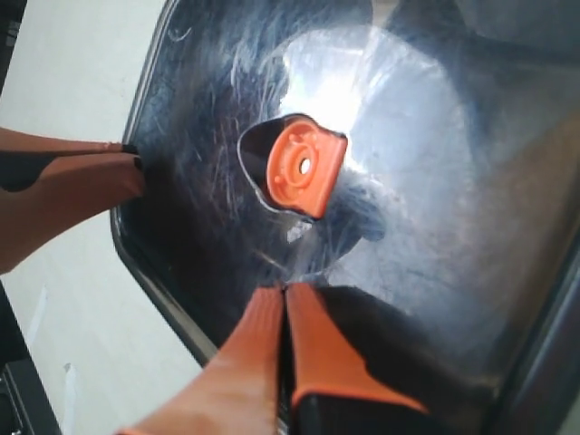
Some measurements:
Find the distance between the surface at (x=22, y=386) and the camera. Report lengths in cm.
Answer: 41.8
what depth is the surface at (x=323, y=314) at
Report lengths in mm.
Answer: 98
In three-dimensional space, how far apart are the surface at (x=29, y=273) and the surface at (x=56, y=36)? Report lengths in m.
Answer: 0.277
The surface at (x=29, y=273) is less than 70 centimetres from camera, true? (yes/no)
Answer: yes
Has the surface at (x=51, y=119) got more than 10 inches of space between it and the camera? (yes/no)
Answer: yes
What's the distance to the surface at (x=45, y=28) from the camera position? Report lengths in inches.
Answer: 22.4
